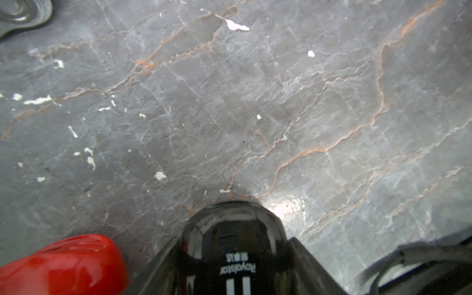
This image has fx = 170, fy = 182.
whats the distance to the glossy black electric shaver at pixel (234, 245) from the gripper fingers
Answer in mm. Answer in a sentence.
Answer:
The glossy black electric shaver at pixel (234, 245) lies roughly 25mm from the fingertips.
